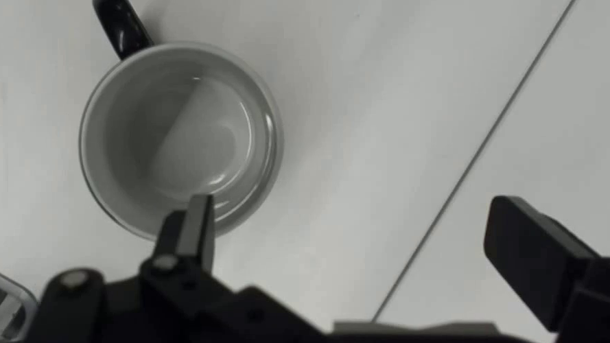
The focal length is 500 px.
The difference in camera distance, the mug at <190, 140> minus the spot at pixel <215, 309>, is 20.3 cm.
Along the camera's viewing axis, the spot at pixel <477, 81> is 32.3 cm out.
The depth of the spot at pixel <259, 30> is 29.8 cm.
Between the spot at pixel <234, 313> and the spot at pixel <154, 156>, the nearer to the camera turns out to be the spot at pixel <234, 313>.
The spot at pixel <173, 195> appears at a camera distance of 29.6 cm.
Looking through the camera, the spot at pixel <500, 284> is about 33.8 cm away.
